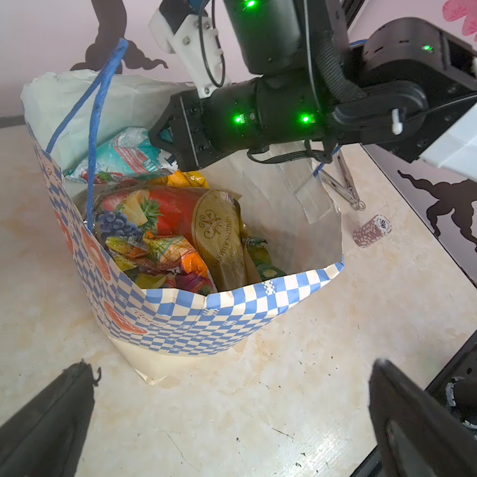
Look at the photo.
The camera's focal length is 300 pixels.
Figure out whether the blue-and-white checked paper bag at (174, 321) lies left or right of the hand. left
What distance along the pointing axis separates the jaws from the blue-and-white checked paper bag? (in centimetres) approximately 11.3 centimeters
